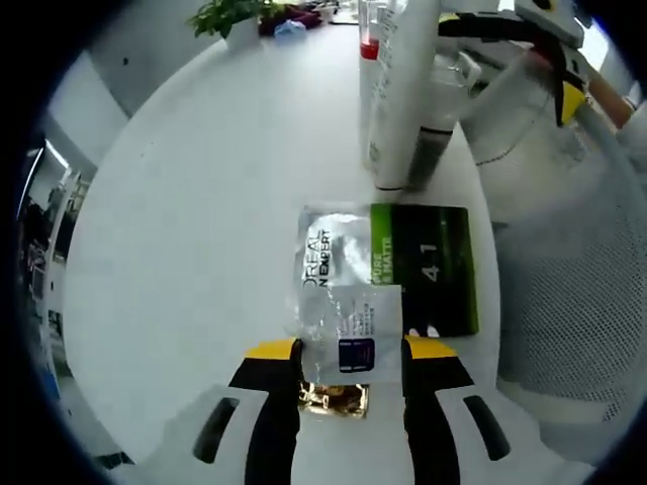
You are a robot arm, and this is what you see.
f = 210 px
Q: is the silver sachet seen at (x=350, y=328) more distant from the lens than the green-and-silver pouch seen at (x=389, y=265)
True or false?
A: false
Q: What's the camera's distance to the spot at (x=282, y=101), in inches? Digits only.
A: 10.3
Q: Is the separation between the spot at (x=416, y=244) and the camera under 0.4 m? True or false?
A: true
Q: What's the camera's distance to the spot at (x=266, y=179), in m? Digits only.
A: 0.210
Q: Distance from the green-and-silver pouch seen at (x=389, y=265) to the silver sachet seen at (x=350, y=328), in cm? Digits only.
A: 6.7
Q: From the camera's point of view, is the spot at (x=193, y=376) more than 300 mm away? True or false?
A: false
